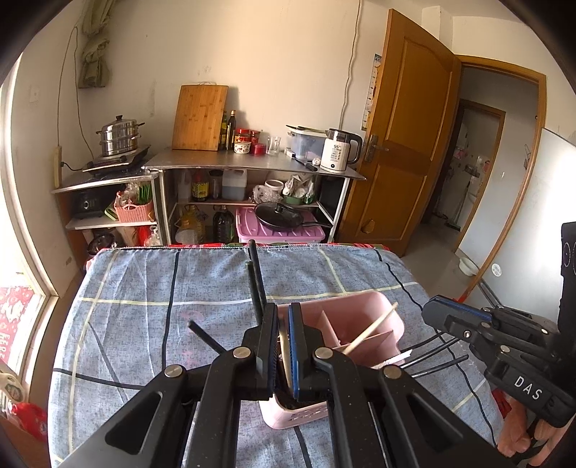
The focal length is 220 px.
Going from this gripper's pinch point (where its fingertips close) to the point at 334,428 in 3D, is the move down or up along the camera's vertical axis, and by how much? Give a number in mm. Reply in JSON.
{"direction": "down", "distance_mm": 18}

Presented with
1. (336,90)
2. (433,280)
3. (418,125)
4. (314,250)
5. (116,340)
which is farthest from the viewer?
(433,280)

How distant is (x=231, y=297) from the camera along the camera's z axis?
37.5 cm

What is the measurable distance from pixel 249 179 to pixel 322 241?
0.646 metres

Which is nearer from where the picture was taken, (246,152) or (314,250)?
(314,250)

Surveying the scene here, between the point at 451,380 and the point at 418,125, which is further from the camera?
the point at 418,125

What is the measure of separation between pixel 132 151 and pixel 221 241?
885 millimetres

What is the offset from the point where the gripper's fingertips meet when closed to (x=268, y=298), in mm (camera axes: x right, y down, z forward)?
(-30, 48, 260)

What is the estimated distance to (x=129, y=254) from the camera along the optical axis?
1.322ft

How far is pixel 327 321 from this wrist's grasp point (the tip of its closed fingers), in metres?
0.108

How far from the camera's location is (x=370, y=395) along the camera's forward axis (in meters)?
0.063

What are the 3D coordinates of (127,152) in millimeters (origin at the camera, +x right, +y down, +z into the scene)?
(-844, -533, 871)

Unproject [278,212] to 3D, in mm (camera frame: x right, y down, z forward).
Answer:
(-40, -236, 1310)

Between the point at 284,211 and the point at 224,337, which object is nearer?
the point at 224,337

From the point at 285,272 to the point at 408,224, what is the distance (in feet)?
5.373

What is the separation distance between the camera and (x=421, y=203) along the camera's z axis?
1568mm

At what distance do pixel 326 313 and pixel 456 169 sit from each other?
372.6 centimetres

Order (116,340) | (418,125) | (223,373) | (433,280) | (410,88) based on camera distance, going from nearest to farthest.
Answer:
(223,373) < (116,340) < (410,88) < (418,125) < (433,280)

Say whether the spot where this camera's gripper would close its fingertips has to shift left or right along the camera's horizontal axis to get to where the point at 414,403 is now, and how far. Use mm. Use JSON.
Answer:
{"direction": "right", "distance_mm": 43}

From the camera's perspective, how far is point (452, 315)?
11.2cm

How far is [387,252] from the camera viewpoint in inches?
22.43

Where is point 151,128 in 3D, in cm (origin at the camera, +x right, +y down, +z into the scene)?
(-87.9, -81.2, 108.7)

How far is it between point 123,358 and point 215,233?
4.488 ft

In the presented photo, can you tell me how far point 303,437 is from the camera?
0.665 ft

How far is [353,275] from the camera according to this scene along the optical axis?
0.479m

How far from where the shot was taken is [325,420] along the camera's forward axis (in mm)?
225

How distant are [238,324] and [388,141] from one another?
138.4 centimetres
